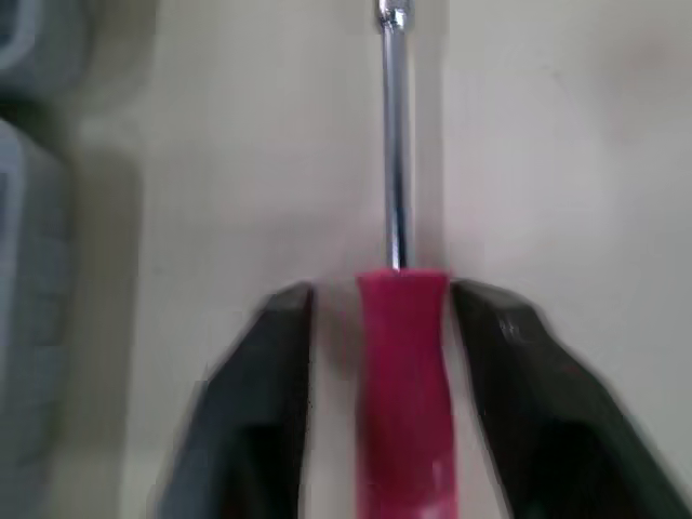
[request] I'm wondering how far the screwdriver at (400, 369) is from the point at (218, 82).
[reply] 3.3 inches
[request] Along the viewing direction, how far away is the screwdriver at (400, 369)?
[reply] 3.4 inches
[request] how far away is the point at (218, 82) from the camera in this shot
[reply] 4.2 inches
[request] Could you estimate how far the point at (28, 311) is from the camera?
[reply] 3.6 inches
